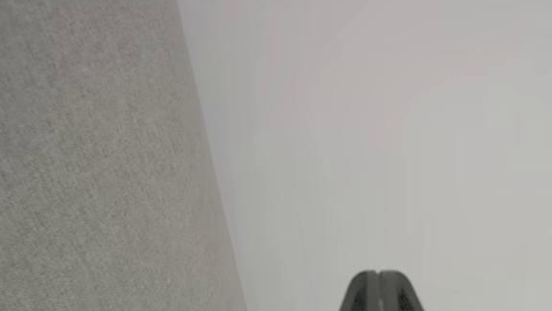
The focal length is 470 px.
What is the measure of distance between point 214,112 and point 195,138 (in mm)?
216

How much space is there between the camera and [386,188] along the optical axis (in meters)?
0.580

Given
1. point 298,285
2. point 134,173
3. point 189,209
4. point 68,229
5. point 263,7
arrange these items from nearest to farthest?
1. point 68,229
2. point 134,173
3. point 189,209
4. point 263,7
5. point 298,285

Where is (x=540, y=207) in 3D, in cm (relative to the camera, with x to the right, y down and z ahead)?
(32.5, 6.0, 52.7)

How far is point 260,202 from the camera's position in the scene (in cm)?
63.8

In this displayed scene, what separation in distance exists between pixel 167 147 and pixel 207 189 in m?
0.076

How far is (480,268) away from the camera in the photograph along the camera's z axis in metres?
0.588

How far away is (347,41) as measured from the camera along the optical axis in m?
0.521

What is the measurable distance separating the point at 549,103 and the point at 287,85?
0.296 m

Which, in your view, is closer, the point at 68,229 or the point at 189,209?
the point at 68,229

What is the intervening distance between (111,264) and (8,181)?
0.240 ft

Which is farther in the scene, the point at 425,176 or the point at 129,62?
the point at 425,176

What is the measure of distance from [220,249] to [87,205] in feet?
0.608

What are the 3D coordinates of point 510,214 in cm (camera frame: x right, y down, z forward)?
(29.3, 7.1, 54.4)

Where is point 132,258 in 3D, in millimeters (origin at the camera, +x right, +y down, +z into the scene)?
(-76, 56, 273)

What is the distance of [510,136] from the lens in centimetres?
50.5

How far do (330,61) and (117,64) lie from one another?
0.300 meters

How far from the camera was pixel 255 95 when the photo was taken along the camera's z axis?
57.6 centimetres

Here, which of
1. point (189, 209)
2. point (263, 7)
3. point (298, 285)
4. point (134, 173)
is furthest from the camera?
point (298, 285)

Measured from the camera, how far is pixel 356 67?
1.739 ft

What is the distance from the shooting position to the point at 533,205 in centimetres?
52.9

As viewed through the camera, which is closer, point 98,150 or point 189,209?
point 98,150

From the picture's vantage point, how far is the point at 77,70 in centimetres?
24.5
